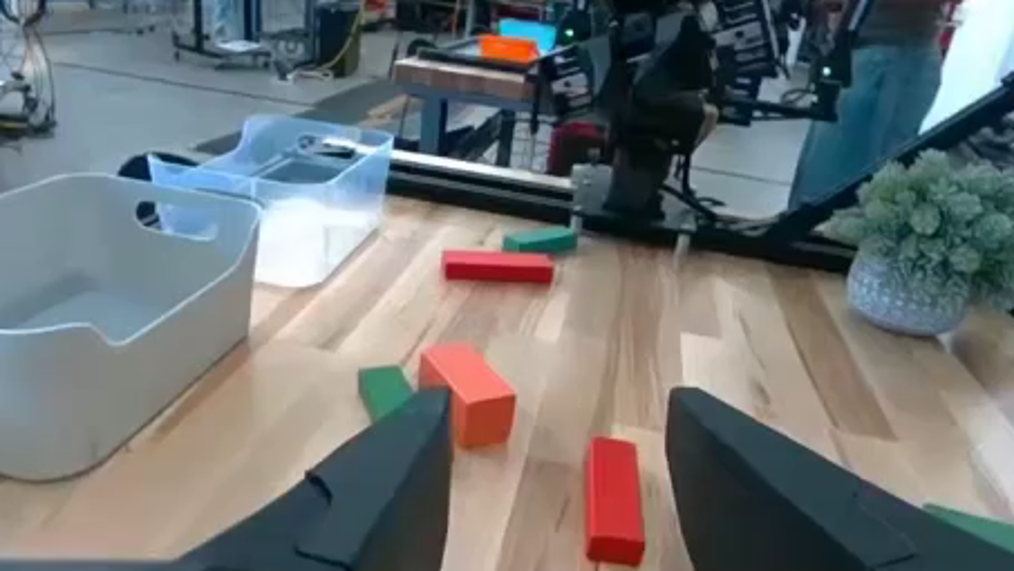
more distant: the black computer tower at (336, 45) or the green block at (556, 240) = the black computer tower
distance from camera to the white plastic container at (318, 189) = 502 mm
